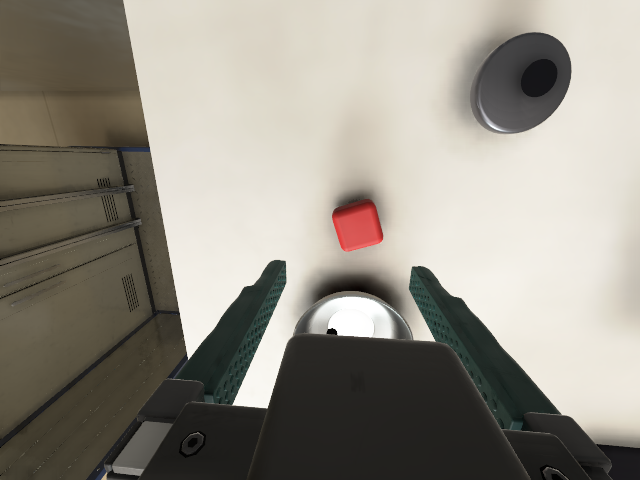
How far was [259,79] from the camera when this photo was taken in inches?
10.59

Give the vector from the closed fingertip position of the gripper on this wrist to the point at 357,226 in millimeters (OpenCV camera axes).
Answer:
(23, -38, 108)

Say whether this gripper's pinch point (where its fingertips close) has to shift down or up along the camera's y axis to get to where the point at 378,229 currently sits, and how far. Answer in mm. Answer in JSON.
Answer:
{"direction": "up", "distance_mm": 34}

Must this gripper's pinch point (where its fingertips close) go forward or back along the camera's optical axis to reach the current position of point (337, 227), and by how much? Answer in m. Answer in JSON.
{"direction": "forward", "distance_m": 0.111}

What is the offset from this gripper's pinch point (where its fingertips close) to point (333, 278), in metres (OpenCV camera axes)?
(0.000, 0.028, 0.168)

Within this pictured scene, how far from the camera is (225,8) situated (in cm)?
25.2

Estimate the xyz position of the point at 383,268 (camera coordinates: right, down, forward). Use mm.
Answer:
(82, 37, 324)

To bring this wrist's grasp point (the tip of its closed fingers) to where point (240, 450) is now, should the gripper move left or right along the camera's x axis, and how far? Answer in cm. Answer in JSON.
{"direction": "left", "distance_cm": 3.3}

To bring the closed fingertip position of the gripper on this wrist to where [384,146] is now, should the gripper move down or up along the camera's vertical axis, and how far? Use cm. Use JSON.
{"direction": "up", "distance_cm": 12.7}

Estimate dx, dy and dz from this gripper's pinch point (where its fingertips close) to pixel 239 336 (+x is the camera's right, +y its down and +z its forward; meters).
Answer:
(-0.048, 0.014, -0.071)

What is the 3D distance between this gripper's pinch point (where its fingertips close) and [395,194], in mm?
165

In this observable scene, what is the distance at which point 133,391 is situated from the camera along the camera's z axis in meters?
0.801

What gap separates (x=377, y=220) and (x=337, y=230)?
0.045 metres

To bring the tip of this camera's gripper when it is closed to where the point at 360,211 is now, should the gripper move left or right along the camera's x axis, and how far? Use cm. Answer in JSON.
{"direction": "right", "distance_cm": 2.5}

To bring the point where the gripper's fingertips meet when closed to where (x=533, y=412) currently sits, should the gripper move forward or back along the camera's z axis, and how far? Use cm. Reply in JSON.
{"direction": "back", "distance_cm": 10.0}

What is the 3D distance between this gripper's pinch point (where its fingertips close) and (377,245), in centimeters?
15.9

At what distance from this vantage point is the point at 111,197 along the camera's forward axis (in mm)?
951

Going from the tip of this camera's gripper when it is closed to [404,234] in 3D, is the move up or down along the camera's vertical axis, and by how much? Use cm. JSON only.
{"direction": "up", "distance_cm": 3.0}

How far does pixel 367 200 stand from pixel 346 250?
0.061 m

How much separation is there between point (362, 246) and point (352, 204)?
0.049 metres
